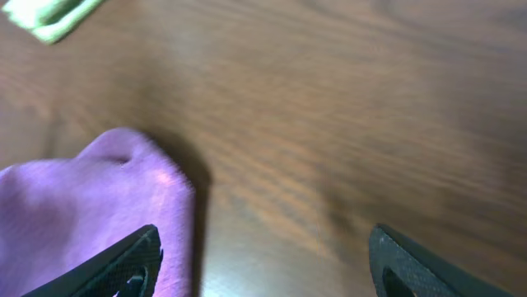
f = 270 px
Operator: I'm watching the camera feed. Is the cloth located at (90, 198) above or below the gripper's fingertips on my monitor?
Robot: In the picture, the cloth located at (90, 198) is above the gripper's fingertips.
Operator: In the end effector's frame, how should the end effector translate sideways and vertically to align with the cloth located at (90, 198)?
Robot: It's 15.1 centimetres left and 6.8 centimetres down.
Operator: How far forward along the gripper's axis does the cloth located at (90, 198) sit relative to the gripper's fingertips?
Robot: The cloth located at (90, 198): 12.2 centimetres.
